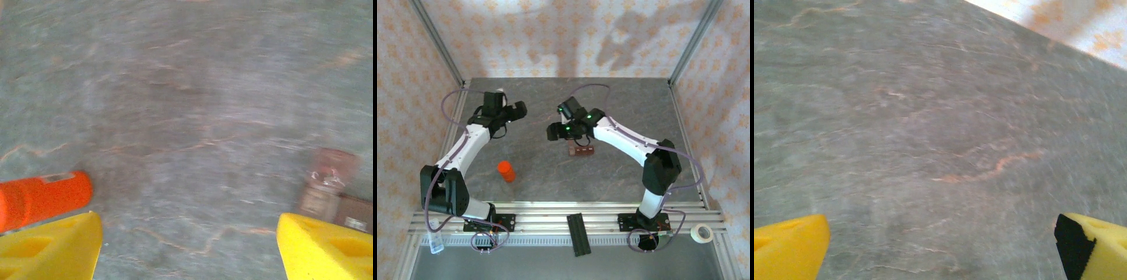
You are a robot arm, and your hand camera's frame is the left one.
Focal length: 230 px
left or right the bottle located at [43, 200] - Left
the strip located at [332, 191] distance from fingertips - 17.0cm
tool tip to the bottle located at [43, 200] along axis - 12.8cm
